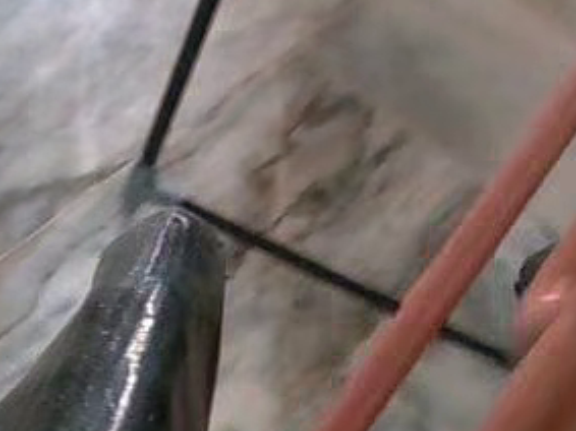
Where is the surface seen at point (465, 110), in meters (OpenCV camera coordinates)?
(0.217, -0.128, 1.015)

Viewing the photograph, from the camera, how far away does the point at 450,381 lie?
2.828 feet

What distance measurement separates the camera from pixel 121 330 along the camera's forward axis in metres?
0.071

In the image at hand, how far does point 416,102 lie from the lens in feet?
3.277

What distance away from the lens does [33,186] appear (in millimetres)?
820

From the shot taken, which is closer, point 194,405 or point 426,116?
point 194,405

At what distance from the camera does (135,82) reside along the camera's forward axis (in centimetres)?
90.0

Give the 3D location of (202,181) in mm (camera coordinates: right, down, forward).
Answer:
(-91, -35, 877)

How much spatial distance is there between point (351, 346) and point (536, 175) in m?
0.660

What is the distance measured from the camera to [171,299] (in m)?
0.078

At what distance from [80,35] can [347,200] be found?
1.124 feet

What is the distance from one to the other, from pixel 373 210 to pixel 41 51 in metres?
0.397

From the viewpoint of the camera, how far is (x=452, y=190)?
0.962 meters

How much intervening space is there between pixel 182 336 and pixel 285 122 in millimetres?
869

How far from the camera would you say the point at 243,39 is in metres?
0.965

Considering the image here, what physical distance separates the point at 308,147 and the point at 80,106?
25.0 cm

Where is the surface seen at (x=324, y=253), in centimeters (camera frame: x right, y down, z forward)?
(3.9, 4.1, 88.3)

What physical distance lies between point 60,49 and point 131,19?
0.297ft

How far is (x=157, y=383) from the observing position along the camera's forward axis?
0.067 m
